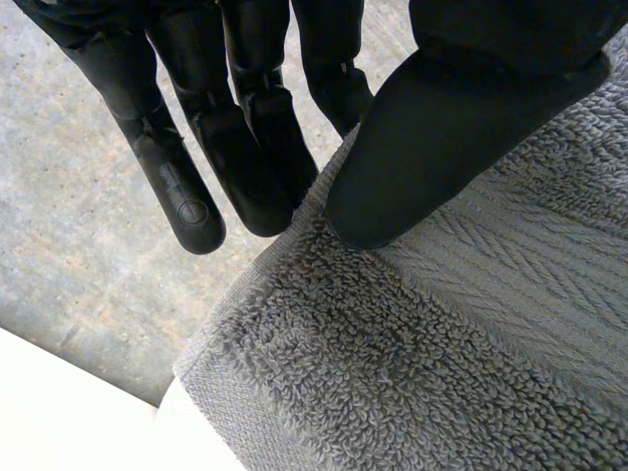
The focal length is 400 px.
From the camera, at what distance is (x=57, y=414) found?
391 mm

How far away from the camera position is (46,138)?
0.431 meters

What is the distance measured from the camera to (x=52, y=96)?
16.69 inches

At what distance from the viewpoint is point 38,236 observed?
0.448 meters

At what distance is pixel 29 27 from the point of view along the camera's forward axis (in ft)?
1.335

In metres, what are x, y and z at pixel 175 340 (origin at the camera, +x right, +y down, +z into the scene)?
(-0.183, 0.138, 0.515)

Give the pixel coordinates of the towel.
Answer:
(432, 349)

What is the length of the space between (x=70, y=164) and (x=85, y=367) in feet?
0.829

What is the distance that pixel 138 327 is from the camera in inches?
19.66

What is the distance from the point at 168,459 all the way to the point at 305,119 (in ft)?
1.330

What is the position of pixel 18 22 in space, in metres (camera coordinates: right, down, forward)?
(-0.303, -0.219, 0.403)

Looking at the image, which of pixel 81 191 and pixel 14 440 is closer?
pixel 14 440

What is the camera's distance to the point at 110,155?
0.451m

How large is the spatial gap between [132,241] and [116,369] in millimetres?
172

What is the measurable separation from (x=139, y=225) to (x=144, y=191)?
4.2 cm

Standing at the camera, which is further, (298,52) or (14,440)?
(298,52)

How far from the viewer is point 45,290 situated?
18.18 inches
